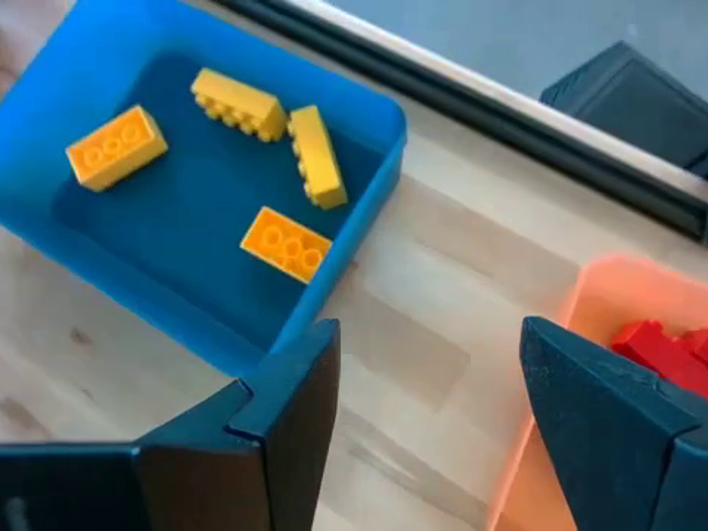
<question>Find the distance between the surface at 497,486 and the camera.</question>
<answer>29.2 centimetres</answer>
<question>please estimate depth for the surface at 437,89</question>
<answer>34.8 centimetres</answer>
<question>Looking at this photo, would you say the surface at 53,486 is nearer to the camera than the surface at 285,157? (Y/N)</question>
<answer>Y</answer>
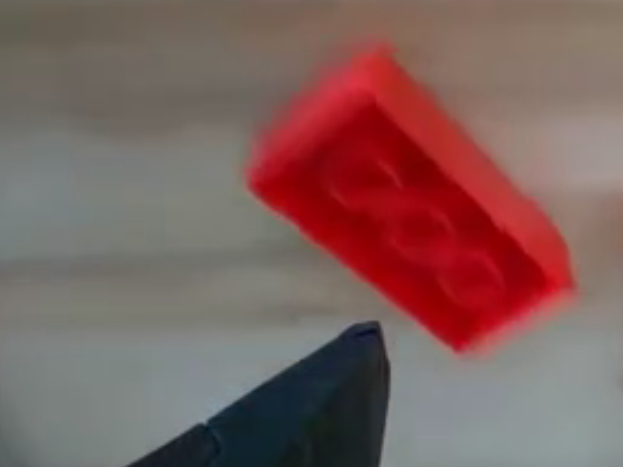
<question>Find the distance between the red brick at pixel 413,209 and the camera.</question>
<answer>14.6 centimetres</answer>
<question>please estimate depth for the surface at 569,156</question>
<answer>16.1 centimetres</answer>
<question>Looking at this photo, would you say the surface at 475,463 is nearer to the camera than the surface at 209,274? (Y/N)</question>
<answer>N</answer>
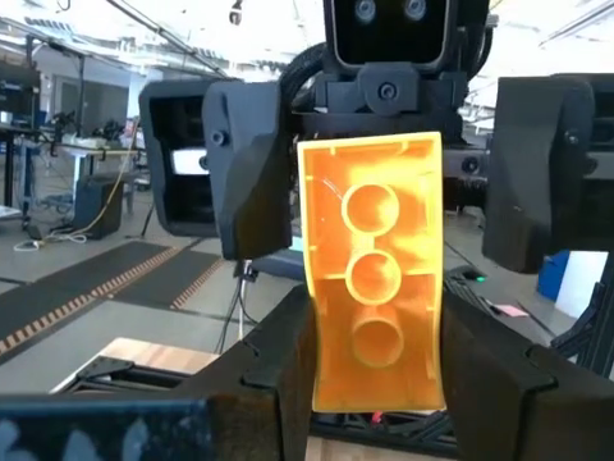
<question>Find the distance between the yellow block at pixel 372,274 and the camera.</question>
<answer>9.4 centimetres</answer>
<question>please estimate depth for the surface at 122,74</question>
<answer>541.5 centimetres</answer>
<question>Looking at this photo, would you say the surface at 15,115 is nearer to the camera than the surface at 543,128? (Y/N)</question>
<answer>N</answer>
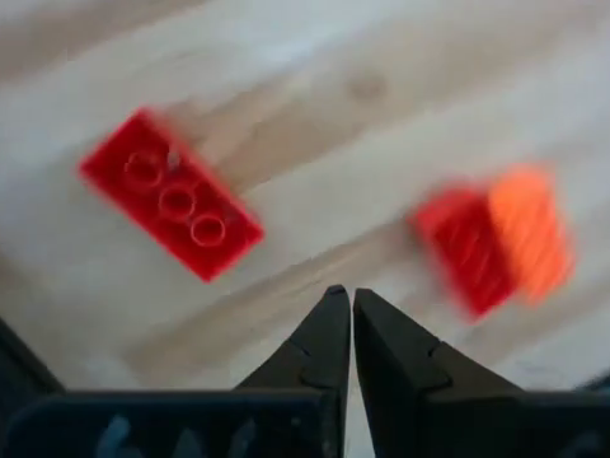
<question>Find the distance between the red block at pixel 170,209 and the camera.</question>
<answer>15.5 centimetres</answer>
<question>please estimate depth for the surface at 311,222</question>
<answer>19.0 centimetres</answer>
<question>Looking at this photo, would you say the surface at 535,284 is nearer to the camera than the surface at 285,56? (Y/N)</question>
<answer>N</answer>
